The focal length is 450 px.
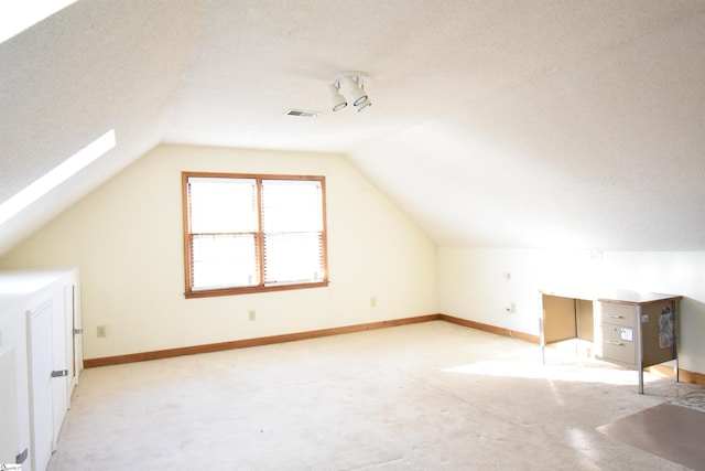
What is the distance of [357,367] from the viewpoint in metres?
4.33

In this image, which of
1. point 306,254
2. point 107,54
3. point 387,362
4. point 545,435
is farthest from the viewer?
point 306,254

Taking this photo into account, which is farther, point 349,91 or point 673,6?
point 349,91

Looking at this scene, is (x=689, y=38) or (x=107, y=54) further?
(x=689, y=38)

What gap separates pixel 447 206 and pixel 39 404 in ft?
13.7

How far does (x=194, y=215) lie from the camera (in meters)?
5.04

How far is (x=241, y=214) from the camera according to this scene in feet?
17.3

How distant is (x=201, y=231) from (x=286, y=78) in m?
2.63

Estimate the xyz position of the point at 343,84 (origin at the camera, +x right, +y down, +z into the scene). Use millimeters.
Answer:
(-62, -998, 3004)

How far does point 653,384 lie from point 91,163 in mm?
4599

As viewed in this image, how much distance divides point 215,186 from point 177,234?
26.5 inches

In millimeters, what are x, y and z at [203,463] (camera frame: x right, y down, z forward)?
(-860, 1313, 2617)

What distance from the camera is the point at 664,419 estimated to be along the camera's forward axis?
2986mm

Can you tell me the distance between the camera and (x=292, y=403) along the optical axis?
11.5 ft

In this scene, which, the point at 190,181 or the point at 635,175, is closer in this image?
the point at 635,175

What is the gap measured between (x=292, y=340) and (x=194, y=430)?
2405 mm

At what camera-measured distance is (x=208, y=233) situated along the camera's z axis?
508 cm

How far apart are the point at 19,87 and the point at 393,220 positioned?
5120 mm

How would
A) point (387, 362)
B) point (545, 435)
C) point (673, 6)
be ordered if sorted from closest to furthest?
point (673, 6) < point (545, 435) < point (387, 362)

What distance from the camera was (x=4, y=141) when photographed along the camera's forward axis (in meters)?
1.61

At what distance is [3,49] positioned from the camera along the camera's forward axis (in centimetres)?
109

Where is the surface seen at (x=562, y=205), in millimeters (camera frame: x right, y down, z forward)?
(1865, -264, 4039)

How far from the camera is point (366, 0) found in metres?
1.98
